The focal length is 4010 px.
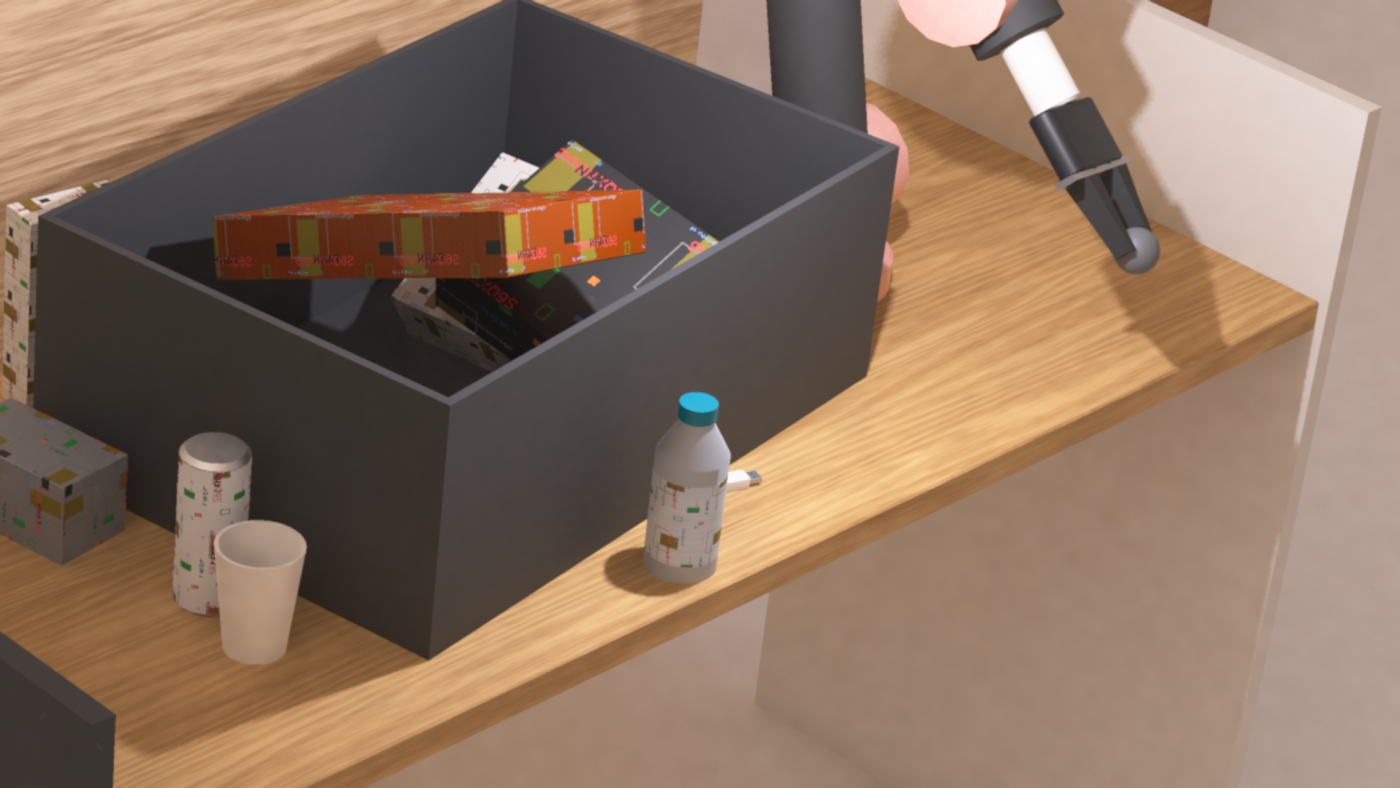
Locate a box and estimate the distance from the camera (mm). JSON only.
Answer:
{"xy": [57, 485], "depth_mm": 3006}

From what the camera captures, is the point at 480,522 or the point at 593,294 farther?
the point at 593,294

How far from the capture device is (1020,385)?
3436mm

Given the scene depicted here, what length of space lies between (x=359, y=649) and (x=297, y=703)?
0.087m

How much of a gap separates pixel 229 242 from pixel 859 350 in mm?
567

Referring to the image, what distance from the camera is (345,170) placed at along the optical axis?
11.028 ft

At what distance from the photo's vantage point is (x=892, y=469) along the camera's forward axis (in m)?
3.291

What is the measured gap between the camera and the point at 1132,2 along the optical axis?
3682 millimetres

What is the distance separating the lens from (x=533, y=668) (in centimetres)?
298.4

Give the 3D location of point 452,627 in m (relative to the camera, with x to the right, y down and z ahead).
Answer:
(-0.184, 0.174, 2.990)

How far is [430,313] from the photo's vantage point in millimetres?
3334

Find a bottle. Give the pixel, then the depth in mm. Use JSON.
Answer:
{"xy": [687, 495], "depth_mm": 3067}

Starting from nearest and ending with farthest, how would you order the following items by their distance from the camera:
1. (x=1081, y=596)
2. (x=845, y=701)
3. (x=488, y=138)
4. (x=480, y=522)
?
(x=480, y=522), (x=488, y=138), (x=1081, y=596), (x=845, y=701)

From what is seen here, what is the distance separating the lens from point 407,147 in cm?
342.7

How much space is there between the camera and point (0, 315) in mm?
3551

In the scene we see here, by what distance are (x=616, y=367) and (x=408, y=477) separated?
8.43 inches

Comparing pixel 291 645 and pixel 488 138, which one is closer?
pixel 291 645

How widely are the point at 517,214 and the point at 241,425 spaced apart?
0.855ft

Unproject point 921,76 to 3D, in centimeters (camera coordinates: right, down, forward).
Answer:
(21.5, -30.8, 389.0)
